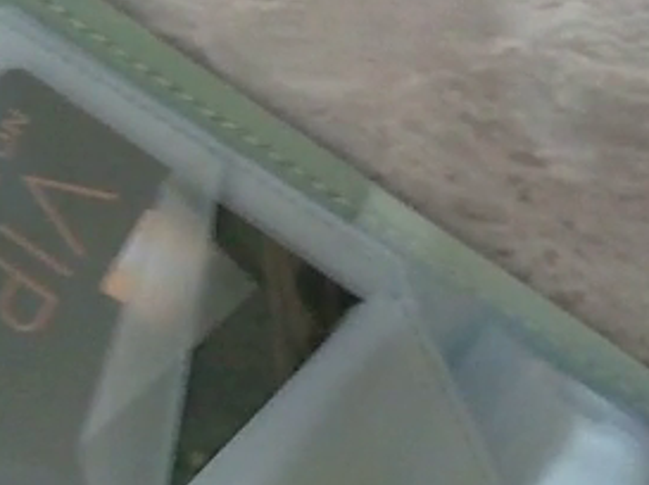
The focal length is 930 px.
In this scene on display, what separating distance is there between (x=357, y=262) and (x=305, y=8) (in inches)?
1.15

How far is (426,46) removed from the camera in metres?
0.101

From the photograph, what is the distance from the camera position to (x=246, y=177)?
10.7cm

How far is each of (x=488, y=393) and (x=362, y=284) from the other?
0.061ft

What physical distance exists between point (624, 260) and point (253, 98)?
4.5 cm

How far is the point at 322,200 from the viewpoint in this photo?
0.106 m

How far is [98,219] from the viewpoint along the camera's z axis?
11.1 cm

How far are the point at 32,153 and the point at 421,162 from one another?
46 mm

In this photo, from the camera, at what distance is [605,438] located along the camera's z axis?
99 millimetres

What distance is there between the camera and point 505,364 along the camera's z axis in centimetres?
10.1

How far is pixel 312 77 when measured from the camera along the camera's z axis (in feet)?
0.344

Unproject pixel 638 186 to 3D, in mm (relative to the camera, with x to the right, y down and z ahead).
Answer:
(34, -6, 97)

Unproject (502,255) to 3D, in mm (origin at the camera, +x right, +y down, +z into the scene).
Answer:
(20, 1, 102)

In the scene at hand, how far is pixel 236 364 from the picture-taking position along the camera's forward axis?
0.109 m

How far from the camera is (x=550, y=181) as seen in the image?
0.100 metres

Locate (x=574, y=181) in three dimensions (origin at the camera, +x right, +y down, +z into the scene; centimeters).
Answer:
(2.7, -0.7, 9.9)

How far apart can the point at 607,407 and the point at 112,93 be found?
0.218 feet

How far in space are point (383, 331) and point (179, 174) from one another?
0.030 metres
